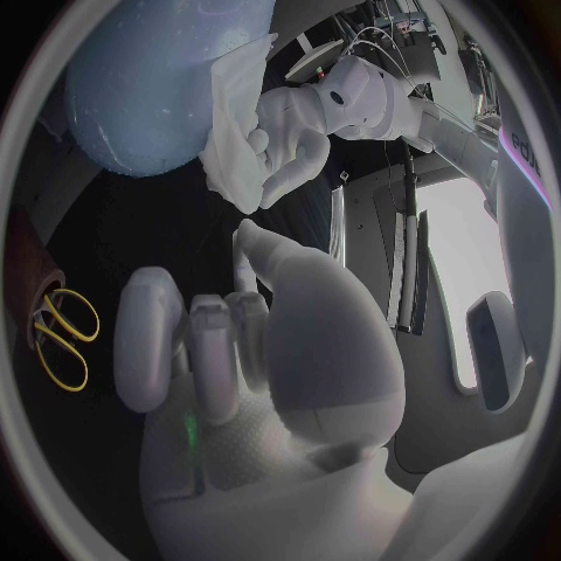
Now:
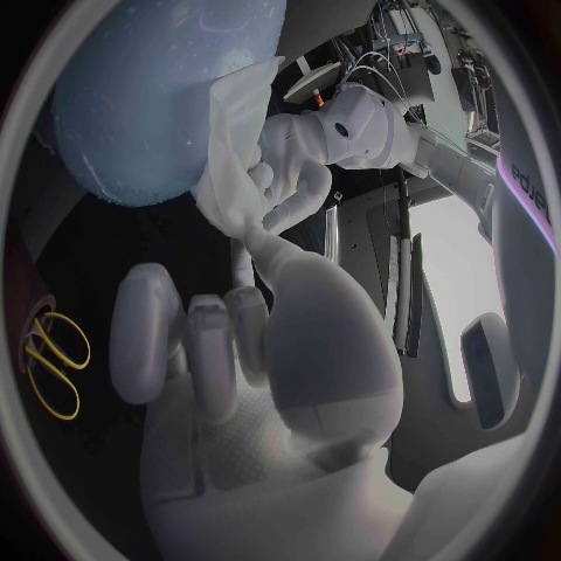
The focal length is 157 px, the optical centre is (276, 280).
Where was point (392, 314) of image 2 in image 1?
[397, 289]
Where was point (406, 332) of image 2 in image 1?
[411, 309]
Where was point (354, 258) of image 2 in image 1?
[360, 237]
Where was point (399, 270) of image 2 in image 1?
[404, 247]
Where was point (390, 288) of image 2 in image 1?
[396, 262]
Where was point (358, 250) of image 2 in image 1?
[364, 230]
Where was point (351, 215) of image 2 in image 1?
[357, 196]
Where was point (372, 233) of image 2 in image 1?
[378, 213]
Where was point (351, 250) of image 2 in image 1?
[357, 230]
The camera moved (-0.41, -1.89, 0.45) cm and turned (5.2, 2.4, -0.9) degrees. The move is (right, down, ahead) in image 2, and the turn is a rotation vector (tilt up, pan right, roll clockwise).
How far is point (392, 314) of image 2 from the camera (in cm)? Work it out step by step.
Same point in image 1: (397, 289)
Lens distortion: too large to triangulate
Depth ≈ 46.3 cm
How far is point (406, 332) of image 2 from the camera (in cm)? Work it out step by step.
Same point in image 1: (411, 309)
Lens distortion: too large to triangulate
Depth ≈ 41.7 cm
